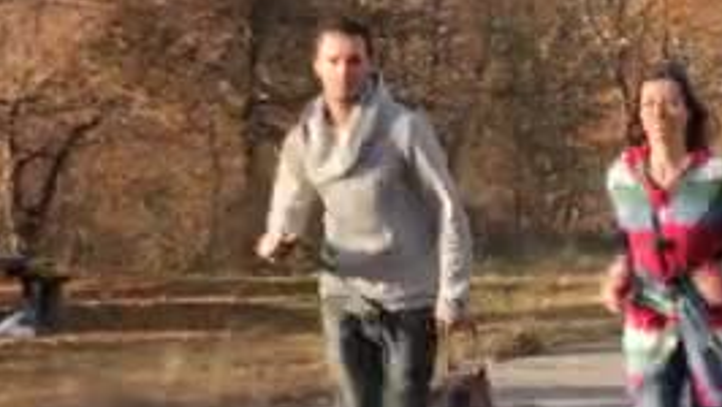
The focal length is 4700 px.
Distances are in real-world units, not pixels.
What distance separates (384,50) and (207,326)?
69.4 ft

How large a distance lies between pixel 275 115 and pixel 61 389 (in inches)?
1385

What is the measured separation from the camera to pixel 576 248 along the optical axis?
66.6 m

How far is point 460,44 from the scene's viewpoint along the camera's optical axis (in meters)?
68.7

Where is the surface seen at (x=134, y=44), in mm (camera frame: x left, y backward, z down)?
(2682, -55635, -1879)

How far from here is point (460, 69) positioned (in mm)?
68962

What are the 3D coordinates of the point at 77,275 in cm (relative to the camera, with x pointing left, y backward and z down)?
(352, -5829, 89)

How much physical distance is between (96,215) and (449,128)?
8.82 metres

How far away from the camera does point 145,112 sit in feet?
195

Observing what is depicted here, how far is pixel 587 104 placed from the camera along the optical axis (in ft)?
241

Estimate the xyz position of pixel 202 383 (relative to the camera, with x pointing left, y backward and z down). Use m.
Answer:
(0.93, -27.65, 1.06)

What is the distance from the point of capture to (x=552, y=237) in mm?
69612

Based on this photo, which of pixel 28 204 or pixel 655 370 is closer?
pixel 655 370

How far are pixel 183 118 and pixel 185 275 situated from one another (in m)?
2.24

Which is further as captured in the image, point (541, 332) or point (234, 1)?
point (234, 1)

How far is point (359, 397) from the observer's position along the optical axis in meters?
15.7

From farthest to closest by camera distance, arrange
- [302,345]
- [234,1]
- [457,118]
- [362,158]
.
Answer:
[457,118] > [234,1] > [302,345] > [362,158]

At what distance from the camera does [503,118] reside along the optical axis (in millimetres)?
71451

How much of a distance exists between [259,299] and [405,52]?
1717 cm

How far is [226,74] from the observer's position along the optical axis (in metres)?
61.2

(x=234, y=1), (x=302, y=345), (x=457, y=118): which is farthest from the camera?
(x=457, y=118)

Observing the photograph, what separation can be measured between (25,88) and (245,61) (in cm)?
959

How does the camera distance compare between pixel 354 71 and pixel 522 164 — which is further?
pixel 522 164
